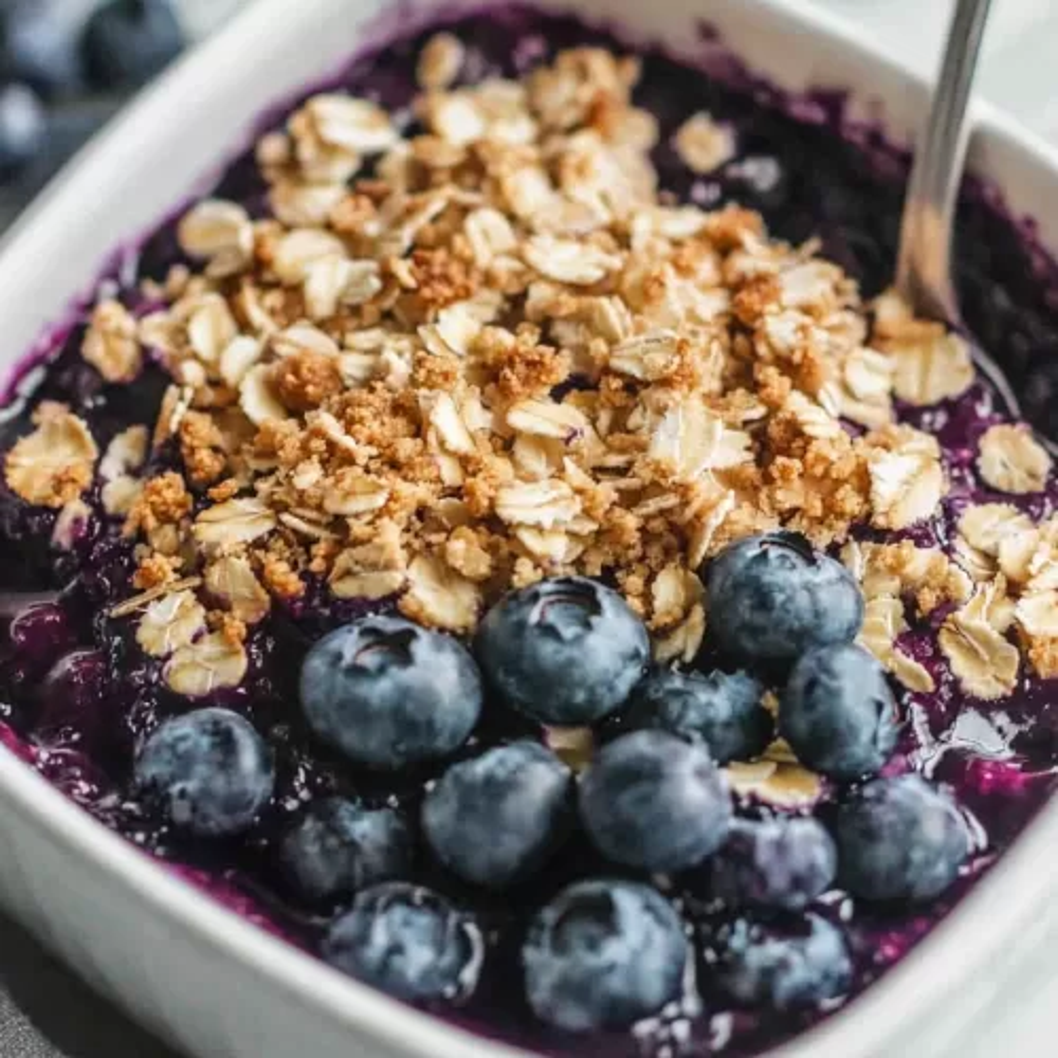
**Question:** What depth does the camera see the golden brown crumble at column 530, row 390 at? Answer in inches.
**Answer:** 10.3 inches

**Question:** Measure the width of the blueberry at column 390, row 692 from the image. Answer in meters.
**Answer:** 0.016 meters

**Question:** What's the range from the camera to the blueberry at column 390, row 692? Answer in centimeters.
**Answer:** 23.5 centimeters

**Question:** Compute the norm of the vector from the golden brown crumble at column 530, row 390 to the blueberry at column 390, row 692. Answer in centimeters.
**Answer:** 4.0 centimeters

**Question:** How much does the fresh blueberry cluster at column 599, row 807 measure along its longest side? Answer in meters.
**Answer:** 0.069 meters

